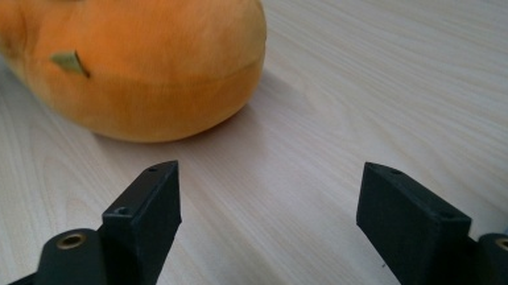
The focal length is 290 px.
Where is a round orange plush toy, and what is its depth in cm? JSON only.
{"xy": [143, 67], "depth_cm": 13.8}
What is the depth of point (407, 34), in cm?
26.0
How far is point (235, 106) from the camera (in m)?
0.174
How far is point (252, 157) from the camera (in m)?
0.183
